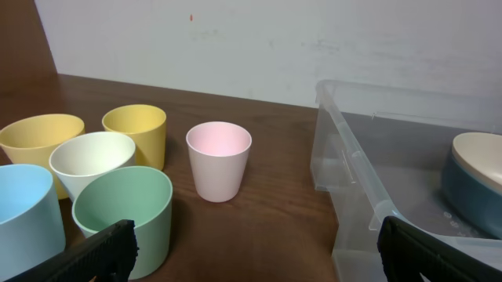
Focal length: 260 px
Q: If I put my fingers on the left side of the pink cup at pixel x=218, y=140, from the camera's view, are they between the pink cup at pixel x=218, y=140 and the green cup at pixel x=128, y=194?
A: Yes.
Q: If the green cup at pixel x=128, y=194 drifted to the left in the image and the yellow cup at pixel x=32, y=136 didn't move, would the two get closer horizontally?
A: Yes.
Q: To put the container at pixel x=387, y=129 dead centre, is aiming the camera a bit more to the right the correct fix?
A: Yes.
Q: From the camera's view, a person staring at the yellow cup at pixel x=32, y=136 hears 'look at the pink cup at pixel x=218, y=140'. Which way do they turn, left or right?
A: Right.
